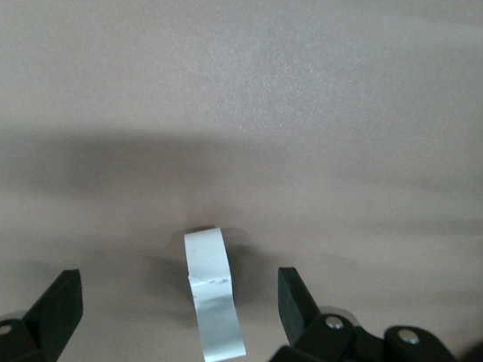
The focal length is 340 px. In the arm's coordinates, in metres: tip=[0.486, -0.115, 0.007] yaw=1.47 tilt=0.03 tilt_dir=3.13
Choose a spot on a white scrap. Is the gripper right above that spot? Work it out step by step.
White scrap: pixel (213, 305)
Where the gripper would land: (180, 269)
Offset right in the image ≈ 0.016 m
Offset up in the image ≈ -0.007 m
Image right, in the arm's axes = (cos(yaw), sin(yaw)) = (cos(1.47), sin(1.47)) = (0.101, 0.995)
Image up, in the arm's axes = (-sin(yaw), cos(yaw)) = (-0.995, 0.101)
Move = offset right × image right + offset up × image up = 0.016 × (0.101, 0.995) + (-0.007) × (-0.995, 0.101) = (0.009, 0.015) m
Goal = tip + move = (0.486, -0.115) + (0.009, 0.015) = (0.495, -0.100) m
Distance to move = √(0.009² + 0.015²) = 0.017 m
Lined up (within 0.02 m)? 0.017 < 0.02, so yes
